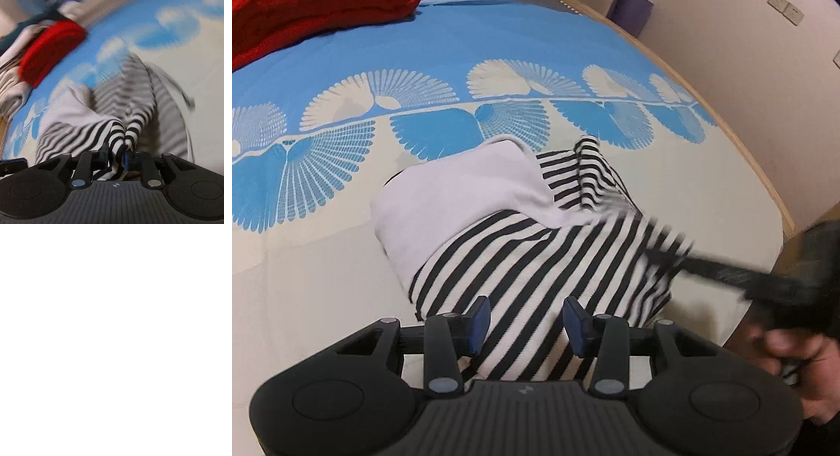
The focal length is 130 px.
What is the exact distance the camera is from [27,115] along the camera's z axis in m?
0.730

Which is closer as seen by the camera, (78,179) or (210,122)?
(78,179)

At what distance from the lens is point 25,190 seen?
4.2 cm

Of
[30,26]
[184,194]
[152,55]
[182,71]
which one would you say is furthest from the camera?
[30,26]

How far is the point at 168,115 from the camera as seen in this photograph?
197mm

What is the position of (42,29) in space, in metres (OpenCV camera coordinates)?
(-0.524, -0.619, 0.715)

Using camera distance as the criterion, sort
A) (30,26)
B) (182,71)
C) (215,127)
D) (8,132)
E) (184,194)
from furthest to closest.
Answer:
1. (8,132)
2. (30,26)
3. (182,71)
4. (215,127)
5. (184,194)

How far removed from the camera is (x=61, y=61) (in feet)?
2.742

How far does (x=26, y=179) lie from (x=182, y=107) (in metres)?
0.234

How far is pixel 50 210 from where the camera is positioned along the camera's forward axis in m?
0.035

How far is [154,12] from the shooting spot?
47.2 cm

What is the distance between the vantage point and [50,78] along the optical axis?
786 millimetres

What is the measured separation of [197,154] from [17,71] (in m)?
1.202

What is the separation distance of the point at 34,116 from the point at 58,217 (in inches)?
28.66

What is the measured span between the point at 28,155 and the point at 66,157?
0.543m

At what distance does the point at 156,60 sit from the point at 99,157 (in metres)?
0.295

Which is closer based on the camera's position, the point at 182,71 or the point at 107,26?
the point at 182,71

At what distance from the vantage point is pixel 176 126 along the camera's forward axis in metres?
0.187

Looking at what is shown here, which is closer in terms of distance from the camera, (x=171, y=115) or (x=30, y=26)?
(x=171, y=115)

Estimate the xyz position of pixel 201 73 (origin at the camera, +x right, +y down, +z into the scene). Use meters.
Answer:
(0.183, -0.082, 0.210)

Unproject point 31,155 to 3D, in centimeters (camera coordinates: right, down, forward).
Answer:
(-34.9, 18.1, 44.9)

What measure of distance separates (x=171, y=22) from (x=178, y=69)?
0.269m

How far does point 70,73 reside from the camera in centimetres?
59.1
